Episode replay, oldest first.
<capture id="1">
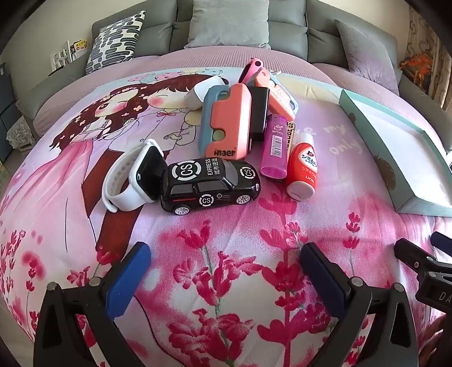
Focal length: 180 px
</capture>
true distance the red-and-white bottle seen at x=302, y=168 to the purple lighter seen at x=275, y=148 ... 0.026 metres
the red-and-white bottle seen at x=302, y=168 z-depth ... 0.126 metres
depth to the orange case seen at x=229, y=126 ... 0.136 metres
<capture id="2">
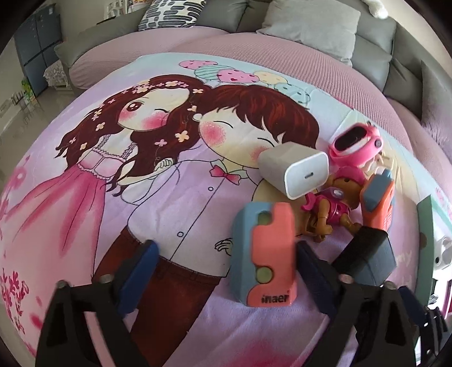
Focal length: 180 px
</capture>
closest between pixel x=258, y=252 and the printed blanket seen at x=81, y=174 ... pixel x=258, y=252
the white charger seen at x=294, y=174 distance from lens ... 0.111 metres
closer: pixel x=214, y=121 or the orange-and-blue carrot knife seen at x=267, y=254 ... the orange-and-blue carrot knife seen at x=267, y=254
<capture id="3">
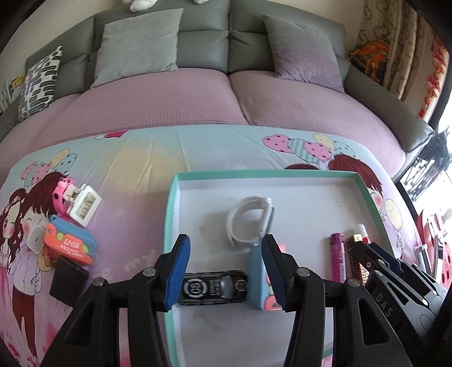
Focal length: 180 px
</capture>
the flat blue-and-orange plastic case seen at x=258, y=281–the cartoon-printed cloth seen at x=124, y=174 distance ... 0.235 metres
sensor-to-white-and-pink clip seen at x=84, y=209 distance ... 0.181 metres
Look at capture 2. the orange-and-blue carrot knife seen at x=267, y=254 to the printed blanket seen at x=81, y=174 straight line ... 0.180 metres
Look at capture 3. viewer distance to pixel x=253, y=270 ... 0.150 metres
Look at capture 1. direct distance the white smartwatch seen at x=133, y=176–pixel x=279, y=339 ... 0.134 metres
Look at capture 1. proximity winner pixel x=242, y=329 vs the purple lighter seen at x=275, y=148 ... pixel x=242, y=329
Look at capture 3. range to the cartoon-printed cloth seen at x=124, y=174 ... 0.242 metres
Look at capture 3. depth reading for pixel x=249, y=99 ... 0.500 metres
